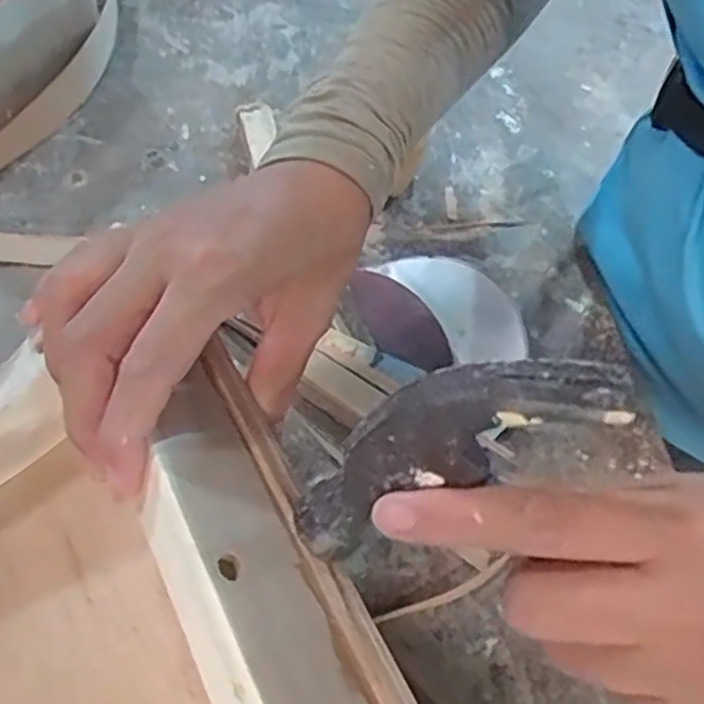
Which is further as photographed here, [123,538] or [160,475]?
[123,538]

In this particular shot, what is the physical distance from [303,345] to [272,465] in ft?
0.155

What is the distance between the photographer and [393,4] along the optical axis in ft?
1.070

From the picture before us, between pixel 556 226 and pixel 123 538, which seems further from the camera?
pixel 556 226

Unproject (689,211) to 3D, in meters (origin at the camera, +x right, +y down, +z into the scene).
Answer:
(0.151, -0.064, 0.341)

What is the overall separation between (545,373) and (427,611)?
0.171m

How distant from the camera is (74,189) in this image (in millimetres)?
434

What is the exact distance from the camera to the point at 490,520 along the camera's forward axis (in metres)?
0.204

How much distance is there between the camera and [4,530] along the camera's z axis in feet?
0.991

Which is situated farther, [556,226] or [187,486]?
[556,226]

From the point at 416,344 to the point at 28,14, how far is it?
31.3 cm

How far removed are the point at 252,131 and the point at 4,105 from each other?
0.527 feet

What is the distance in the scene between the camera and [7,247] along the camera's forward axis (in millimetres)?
405

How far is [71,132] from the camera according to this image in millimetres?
459

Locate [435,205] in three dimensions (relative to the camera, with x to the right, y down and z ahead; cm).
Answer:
(5.1, -9.2, 45.5)

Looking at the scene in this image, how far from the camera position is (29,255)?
40.7 centimetres

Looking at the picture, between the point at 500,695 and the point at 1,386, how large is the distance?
24.2 cm

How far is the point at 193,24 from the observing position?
0.532 metres

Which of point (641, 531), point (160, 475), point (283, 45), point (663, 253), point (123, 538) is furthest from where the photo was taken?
point (283, 45)

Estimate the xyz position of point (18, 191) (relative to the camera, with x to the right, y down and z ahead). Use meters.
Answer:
(-0.209, -0.100, 0.429)

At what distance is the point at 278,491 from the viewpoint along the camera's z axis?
247 millimetres

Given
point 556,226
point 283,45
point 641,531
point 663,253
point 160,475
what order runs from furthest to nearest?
point 283,45 → point 556,226 → point 663,253 → point 160,475 → point 641,531

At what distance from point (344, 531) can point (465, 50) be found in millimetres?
223
